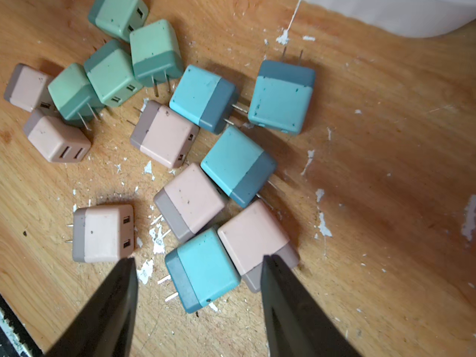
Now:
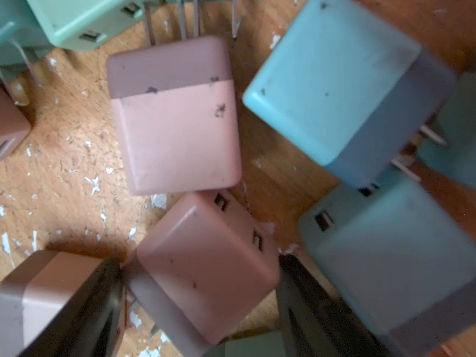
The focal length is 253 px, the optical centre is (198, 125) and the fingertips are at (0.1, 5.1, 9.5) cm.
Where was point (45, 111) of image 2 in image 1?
[97, 136]
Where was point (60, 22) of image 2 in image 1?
[104, 94]
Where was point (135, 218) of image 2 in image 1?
[137, 181]
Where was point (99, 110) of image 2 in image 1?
[120, 131]
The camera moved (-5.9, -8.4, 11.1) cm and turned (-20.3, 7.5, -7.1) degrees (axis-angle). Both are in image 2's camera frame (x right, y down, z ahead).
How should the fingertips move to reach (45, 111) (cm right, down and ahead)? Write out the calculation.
In image 1: (97, 136)
Lens distortion: small
With the camera's turn undone = (97, 136) rotated by (20.3, -7.5, 7.1) degrees = (54, 24)
Parallax in y = 24 − 111 = -87 px
Pixels from centre = 24 − 125 = -101 px
Depth = (focal length × move down − pixels from centre × move ahead) / parallax = (253 × (-8.4) − (-101) × 11.1) / (-87) = (-2125.2 − (-1121.1)) / (-87) = -1004.1 / (-87) = 11.5 cm
Right of the camera = (x − centre x) × depth / focal length = (45 − 198) × 11.5 / 253 = -7.0 cm
Down from the camera = (y − centre y) × depth / focal length = (111 − 125) × 11.5 / 253 = -0.6 cm
Offset = (right, down, depth) − fingertips = (-7.0, -0.6, 11.5) − (0.1, 5.1, 9.5) = (-7.1, -5.7, 2.0) cm
Between the fingers? no
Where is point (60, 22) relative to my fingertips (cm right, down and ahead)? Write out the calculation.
In image 1: (104, 94)
Lens distortion: small
With the camera's turn undone = (104, 94) rotated by (20.3, -7.5, 7.1) degrees = (60, -28)
Parallax in y = -28 − 22 = -50 px
Pixels from centre = -28 − 125 = -153 px
Depth = (focal length × move down − pixels from centre × move ahead) / parallax = (253 × (-8.4) − (-153) × 11.1) / (-50) = (-2125.2 − (-1698.3)) / (-50) = -426.9 / (-50) = 8.5 cm
Right of the camera ≈ -4.6 cm
Down from the camera ≈ -3.3 cm
Offset = (right, down, depth) − fingertips = (-4.6, -3.3, 8.5) − (0.1, 5.1, 9.5) = (-4.7, -8.4, -1.0) cm
Between the fingers? no
